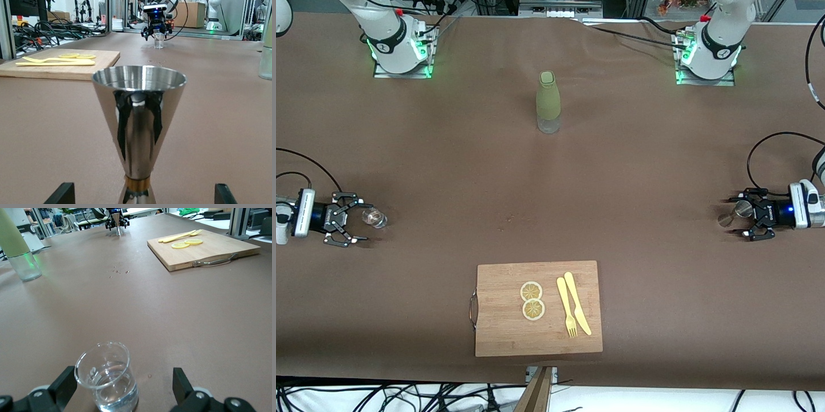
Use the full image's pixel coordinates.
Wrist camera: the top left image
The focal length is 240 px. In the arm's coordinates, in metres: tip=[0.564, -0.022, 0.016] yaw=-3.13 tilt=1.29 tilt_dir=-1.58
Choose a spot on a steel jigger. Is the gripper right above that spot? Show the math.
Steel jigger: pixel (138, 126)
Where the gripper would land: (145, 187)
Offset right in the image ≈ -0.002 m
Offset up in the image ≈ -0.036 m (measured in the arm's xy plane; from this camera angle, the point appears above the landing spot)
Image right, in the arm's axes = (cos(yaw), sin(yaw)) = (cos(-3.13), sin(-3.13)) = (-1.000, -0.012)
Image up, in the arm's axes = (-sin(yaw), cos(yaw)) = (0.012, -1.000)
Move = offset right · image right + offset up · image up = -0.002 · (-1.000, -0.012) + (-0.036) · (0.012, -1.000) = (0.002, 0.036) m
Target = tip + move = (0.564, -0.022) + (0.002, 0.036) = (0.566, 0.014) m
Length of the move = √(0.002² + 0.036²) = 0.036 m
Lined up (within 0.02 m)? 0.036 ≥ 0.02, so no
